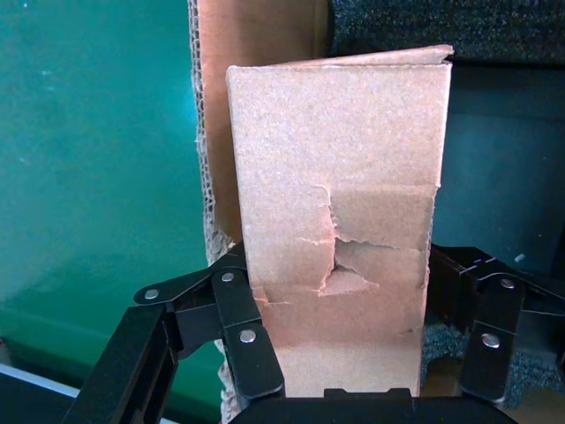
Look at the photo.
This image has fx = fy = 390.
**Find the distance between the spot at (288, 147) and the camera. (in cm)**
10.7 cm from the camera.

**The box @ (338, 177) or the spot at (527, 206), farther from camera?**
The spot at (527, 206) is deeper.

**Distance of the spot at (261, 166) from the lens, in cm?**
About 10.9 cm.

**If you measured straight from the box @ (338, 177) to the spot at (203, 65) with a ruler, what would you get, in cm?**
Close to 8.3 cm.

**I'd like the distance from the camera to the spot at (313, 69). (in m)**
The depth is 0.099 m.

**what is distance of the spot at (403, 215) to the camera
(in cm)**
Depth: 10.9 cm.

